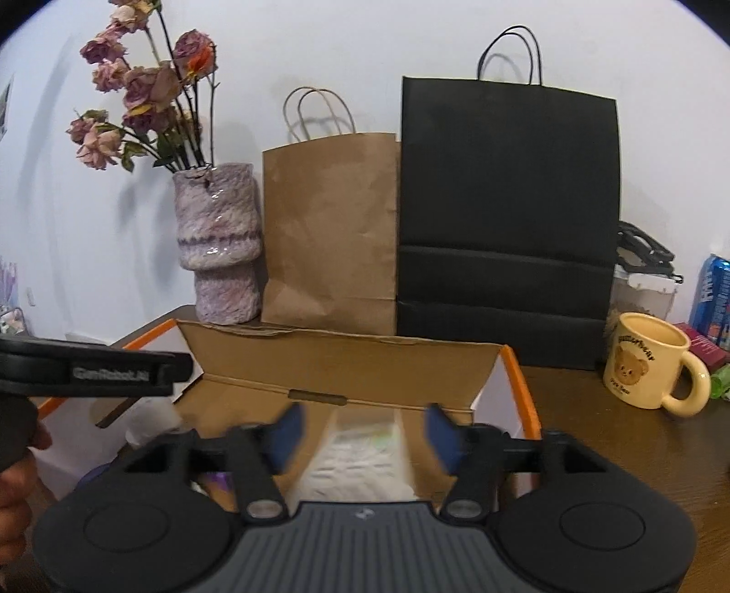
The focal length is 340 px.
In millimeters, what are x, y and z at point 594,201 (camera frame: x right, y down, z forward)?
(242, -136, 281)

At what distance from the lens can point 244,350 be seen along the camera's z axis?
0.316m

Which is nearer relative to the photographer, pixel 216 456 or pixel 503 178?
pixel 216 456

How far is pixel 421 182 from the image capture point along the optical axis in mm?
334

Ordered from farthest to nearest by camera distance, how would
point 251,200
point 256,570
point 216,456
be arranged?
point 251,200 → point 216,456 → point 256,570

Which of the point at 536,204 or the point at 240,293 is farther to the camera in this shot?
the point at 240,293

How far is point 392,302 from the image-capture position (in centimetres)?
42.4

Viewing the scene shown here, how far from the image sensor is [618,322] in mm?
295

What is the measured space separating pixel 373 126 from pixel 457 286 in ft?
0.852

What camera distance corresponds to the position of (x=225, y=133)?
0.468 metres

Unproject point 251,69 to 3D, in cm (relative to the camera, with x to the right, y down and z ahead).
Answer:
(-18.9, -42.9, 41.3)

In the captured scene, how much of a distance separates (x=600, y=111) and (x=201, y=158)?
0.490 meters

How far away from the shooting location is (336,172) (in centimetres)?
40.0

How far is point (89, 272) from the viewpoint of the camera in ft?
2.313

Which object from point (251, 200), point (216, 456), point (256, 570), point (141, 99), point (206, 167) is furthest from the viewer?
point (251, 200)

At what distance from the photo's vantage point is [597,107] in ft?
0.786

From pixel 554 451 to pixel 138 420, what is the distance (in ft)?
0.995

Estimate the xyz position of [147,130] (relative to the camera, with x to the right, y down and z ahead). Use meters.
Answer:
(-0.283, -0.257, 0.312)

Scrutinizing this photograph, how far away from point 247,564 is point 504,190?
36.5 centimetres

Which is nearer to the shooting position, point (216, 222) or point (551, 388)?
point (551, 388)

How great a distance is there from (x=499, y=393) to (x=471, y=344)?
48 millimetres

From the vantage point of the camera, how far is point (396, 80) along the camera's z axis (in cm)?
37.9

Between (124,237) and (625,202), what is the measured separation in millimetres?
969
